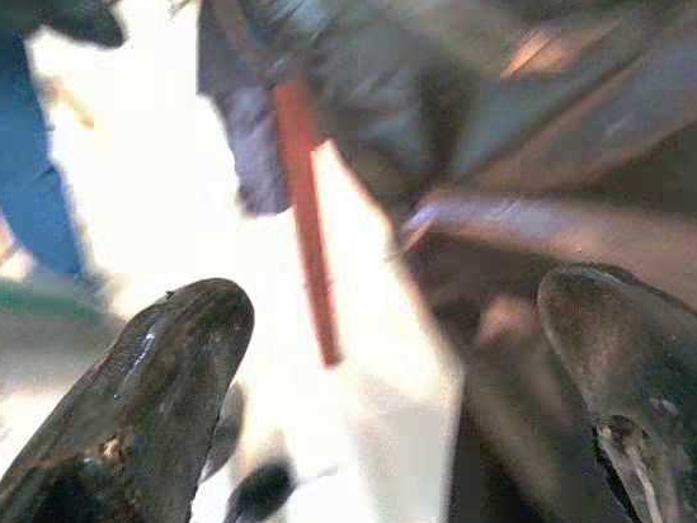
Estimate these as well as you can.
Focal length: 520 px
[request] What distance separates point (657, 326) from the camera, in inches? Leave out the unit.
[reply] 2.7
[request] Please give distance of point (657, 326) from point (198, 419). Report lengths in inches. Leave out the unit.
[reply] 2.6
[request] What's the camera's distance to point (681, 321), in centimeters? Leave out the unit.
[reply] 6.9
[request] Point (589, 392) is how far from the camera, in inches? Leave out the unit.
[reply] 3.4
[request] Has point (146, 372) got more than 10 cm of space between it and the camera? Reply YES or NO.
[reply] NO
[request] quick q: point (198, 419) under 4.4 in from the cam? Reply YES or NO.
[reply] YES
